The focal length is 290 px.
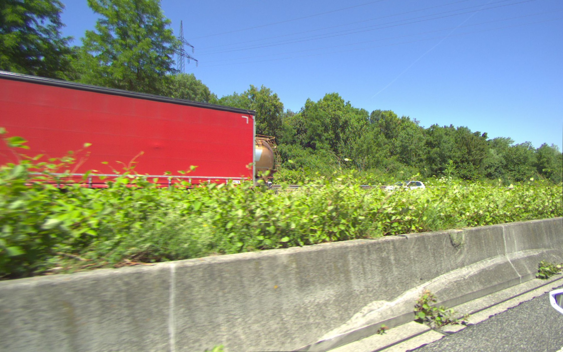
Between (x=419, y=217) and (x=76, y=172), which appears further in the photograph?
(x=76, y=172)

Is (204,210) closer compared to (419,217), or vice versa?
(204,210)

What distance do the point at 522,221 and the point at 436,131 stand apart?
48132 millimetres

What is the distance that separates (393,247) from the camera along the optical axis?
337 centimetres

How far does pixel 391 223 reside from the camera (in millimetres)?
3557

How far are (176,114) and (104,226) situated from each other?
29.1 ft

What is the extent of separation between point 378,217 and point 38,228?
3220 mm

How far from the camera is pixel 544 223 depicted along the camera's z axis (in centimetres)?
558

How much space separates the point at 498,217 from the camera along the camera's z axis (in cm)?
492

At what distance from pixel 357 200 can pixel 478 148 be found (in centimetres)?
5632

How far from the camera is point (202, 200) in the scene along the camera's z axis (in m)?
3.14

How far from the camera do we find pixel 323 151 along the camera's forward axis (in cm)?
5251

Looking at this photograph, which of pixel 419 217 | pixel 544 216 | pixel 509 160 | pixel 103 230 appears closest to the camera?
pixel 103 230

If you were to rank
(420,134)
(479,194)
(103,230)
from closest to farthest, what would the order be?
1. (103,230)
2. (479,194)
3. (420,134)

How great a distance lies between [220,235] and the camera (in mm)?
2796

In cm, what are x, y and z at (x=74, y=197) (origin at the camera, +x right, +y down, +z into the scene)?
(-186, 16, 256)

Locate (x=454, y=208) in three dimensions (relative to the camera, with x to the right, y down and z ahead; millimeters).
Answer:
(2529, 434, 4288)

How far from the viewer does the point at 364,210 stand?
10.9 ft

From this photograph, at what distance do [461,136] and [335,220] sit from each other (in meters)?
56.9

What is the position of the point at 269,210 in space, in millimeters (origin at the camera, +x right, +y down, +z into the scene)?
(-155, 328, 3079)

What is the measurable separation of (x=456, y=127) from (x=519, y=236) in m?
61.8

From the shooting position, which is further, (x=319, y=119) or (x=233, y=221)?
(x=319, y=119)

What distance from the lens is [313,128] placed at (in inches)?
2315
